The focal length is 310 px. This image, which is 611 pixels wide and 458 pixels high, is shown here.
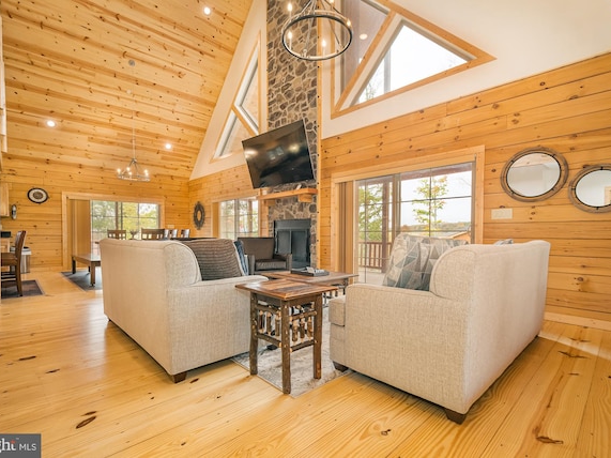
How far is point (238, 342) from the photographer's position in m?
2.09

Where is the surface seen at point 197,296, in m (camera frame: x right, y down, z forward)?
(-0.65, 0.41, 1.88)

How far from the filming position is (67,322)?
10.0 ft

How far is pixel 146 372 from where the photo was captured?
6.57 feet

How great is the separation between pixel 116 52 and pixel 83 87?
3.09 ft

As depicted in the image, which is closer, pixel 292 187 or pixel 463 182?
pixel 463 182

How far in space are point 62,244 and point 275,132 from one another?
559 centimetres

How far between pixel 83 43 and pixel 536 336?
7.57 m

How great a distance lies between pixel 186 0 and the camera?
212 inches

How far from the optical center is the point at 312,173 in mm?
5049

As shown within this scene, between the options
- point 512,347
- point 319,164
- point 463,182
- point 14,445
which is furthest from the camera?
point 319,164

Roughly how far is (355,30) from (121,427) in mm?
5419

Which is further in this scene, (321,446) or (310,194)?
(310,194)

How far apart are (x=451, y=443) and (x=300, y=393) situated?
30.2 inches

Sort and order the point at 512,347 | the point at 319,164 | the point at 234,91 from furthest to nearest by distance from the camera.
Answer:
1. the point at 234,91
2. the point at 319,164
3. the point at 512,347

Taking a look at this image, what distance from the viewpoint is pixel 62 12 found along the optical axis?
4.91 metres

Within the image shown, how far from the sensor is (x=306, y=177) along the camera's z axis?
5.13 m

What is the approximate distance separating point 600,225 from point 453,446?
263 cm

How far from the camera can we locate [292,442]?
1.33 m

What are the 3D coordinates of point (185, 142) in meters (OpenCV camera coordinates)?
(-3.06, -2.21, 7.95)

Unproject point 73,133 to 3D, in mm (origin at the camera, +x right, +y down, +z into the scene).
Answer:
(-4876, -2015, 6548)

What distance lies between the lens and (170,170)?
849 centimetres

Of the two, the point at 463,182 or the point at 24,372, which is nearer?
the point at 24,372
